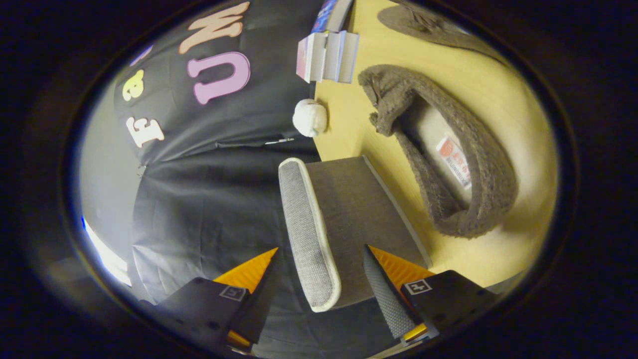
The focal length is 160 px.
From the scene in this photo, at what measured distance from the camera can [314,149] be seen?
0.885 metres

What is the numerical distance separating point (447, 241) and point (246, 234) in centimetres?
64.1

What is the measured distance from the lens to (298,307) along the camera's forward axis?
42.8 centimetres

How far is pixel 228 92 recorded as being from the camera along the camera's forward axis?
1.865 ft

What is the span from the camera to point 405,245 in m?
0.201

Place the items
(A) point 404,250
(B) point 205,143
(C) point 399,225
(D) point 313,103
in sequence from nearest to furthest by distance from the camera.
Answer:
(A) point 404,250, (C) point 399,225, (D) point 313,103, (B) point 205,143

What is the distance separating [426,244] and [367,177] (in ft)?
0.569

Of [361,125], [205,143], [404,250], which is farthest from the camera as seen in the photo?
[205,143]

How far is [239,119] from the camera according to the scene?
71.6 cm

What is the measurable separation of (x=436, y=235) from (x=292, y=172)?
24.2cm

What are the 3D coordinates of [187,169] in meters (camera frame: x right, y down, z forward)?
(-0.803, -0.113, 0.718)

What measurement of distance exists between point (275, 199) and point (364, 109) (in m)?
0.541

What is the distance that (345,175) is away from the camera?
0.290 meters

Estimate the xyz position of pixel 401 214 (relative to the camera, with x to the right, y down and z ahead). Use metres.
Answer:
(0.128, 0.053, 0.241)

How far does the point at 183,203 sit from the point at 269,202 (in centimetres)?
48.2

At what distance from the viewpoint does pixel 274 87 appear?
622 millimetres

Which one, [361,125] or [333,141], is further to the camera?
[333,141]

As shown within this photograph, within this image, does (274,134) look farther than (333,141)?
Yes

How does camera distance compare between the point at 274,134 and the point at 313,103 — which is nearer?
the point at 313,103

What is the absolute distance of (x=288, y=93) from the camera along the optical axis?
67.0 cm

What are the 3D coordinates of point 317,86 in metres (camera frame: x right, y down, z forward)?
(-0.020, -0.452, 0.535)

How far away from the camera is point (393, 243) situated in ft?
0.660

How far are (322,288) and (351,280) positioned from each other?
0.133 feet
